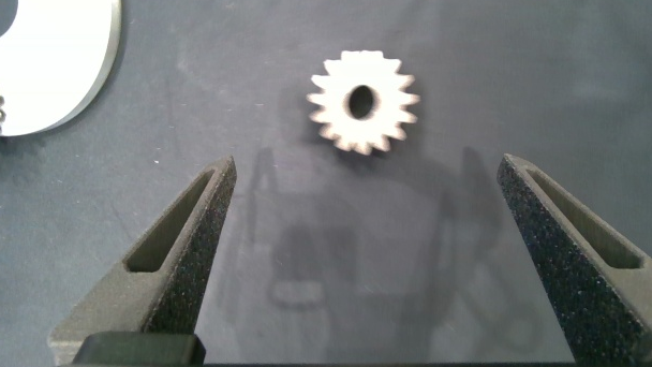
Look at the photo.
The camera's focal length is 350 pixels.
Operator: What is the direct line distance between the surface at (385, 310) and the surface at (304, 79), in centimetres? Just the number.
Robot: 13.0
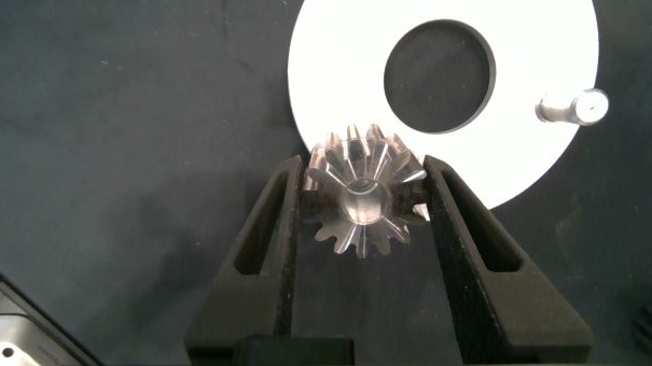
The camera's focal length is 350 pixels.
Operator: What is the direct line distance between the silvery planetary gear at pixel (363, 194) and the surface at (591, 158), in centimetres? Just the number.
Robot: 13.2
